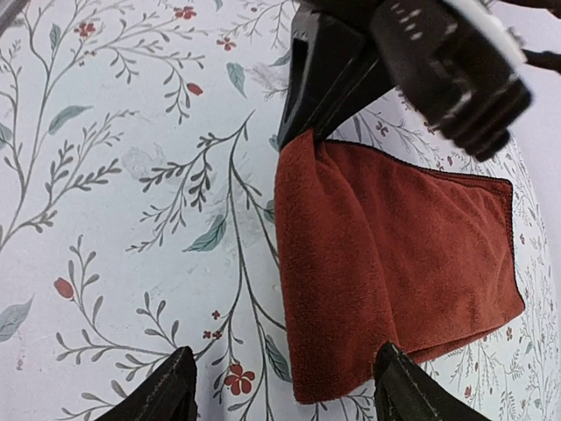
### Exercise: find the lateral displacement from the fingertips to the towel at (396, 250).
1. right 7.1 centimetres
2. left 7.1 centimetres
1. right 7.1 centimetres

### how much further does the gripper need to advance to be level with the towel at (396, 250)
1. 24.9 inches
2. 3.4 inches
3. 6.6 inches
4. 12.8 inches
2. 3.4 inches

